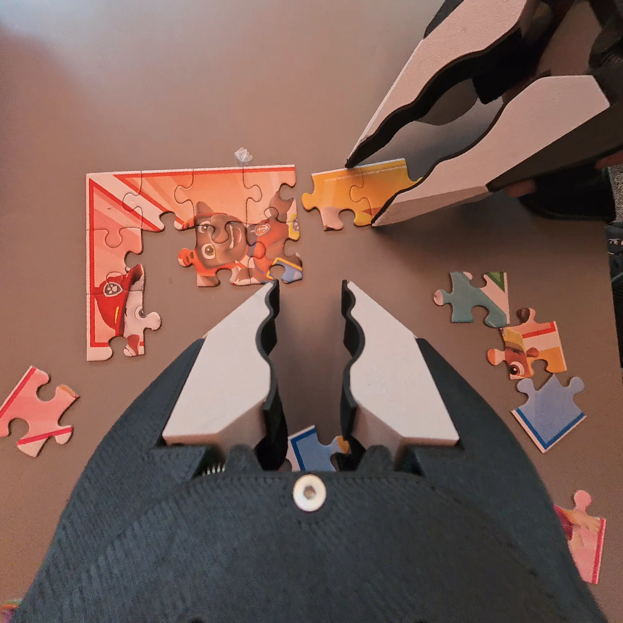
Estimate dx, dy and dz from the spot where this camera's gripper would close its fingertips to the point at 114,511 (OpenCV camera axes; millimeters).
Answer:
(-38, 54, -102)

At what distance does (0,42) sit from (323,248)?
0.251 metres

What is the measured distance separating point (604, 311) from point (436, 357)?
0.181 metres

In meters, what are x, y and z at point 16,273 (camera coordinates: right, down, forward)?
(-0.179, -0.023, 0.158)

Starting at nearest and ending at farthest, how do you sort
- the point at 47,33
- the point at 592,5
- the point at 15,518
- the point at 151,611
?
1. the point at 151,611
2. the point at 592,5
3. the point at 15,518
4. the point at 47,33

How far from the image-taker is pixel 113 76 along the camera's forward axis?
17.3 cm

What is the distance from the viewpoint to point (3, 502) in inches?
5.76

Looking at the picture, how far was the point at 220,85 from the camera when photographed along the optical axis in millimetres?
177

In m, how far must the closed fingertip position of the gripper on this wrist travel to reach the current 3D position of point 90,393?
0.146

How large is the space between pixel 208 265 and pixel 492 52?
17.2 centimetres

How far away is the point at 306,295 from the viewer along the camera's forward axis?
167 millimetres

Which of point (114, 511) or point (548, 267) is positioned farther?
point (548, 267)

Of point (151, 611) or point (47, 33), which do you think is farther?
point (47, 33)

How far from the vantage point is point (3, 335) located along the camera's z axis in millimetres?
155

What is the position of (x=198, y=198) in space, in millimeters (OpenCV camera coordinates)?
(-73, -73, 169)

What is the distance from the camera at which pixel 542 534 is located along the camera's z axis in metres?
0.047

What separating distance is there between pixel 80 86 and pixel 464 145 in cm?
26.0

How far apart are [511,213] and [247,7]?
9.17 inches

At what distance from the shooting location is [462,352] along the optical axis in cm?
16.9

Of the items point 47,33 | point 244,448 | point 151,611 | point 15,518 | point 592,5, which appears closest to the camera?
point 151,611

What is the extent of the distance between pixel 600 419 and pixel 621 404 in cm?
1.8

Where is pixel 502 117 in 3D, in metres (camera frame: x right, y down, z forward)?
(0.081, -0.082, 0.110)

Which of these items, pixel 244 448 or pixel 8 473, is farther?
pixel 8 473

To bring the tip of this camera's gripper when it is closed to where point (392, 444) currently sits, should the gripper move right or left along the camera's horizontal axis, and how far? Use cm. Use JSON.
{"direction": "right", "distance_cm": 1.9}

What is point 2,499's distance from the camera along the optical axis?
0.146m

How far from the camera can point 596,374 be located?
0.171 metres

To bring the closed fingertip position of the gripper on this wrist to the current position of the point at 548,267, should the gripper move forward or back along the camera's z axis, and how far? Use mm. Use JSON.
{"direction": "forward", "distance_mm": 25}
